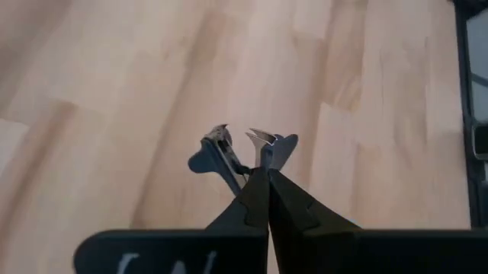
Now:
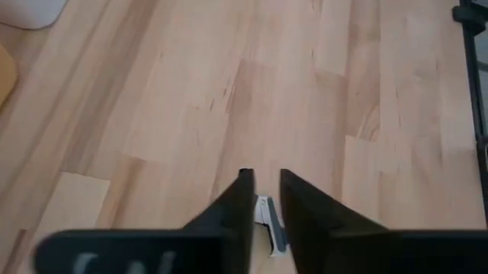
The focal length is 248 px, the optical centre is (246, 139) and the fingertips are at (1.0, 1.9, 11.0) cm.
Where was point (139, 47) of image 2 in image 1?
out of view
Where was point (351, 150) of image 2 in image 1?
[327, 118]
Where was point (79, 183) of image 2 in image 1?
out of view
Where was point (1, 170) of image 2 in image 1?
out of view
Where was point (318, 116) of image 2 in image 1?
[291, 78]
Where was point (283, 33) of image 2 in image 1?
out of view
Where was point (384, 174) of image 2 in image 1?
[362, 147]
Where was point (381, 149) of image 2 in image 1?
[360, 121]
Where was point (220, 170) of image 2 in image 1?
[171, 123]
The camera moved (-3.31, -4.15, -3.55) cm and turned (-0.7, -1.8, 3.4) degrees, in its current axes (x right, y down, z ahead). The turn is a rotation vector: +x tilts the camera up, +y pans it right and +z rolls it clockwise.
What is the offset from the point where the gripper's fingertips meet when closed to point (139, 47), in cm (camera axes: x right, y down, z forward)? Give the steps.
Match in image 1: out of view, so can't triangulate
Estimated depth ≈ 26.3 cm
Right of the camera ≈ -11.4 cm
Down from the camera ≈ -9.9 cm
From the fingertips = (right, down, depth) - fingertips = (-11.4, -9.9, 26.3) - (1.0, 1.9, 11.0) = (-12.4, -11.8, 15.3) cm
Would closing now pinch that exact spot? no
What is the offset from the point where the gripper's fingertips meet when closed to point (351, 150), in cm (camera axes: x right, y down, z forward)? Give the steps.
Match in image 1: (327, 118)
Lens distortion: small
Corrected for the turn = (327, 118) rotated by (0.7, 1.8, -3.4) degrees = (334, 110)
Shift in y = 110 - 150 = -40 px
Pixels from centre = 110 - 139 = -29 px
Depth = (focal length * move down - pixels from centre * move ahead) / shift = (248 * (-4.15) - (-29) * (-3.55)) / (-40) = (-1029.2 - 102.95) / (-40) = -1132.15 / (-40) = 28.3 cm
Right of the camera ≈ 12.1 cm
Down from the camera ≈ 1.2 cm
From the fingertips = (right, down, depth) - fingertips = (12.1, 1.2, 28.3) - (1.0, 1.9, 11.0) = (11.1, -0.7, 17.3) cm
Would closing now pinch that exact spot? no
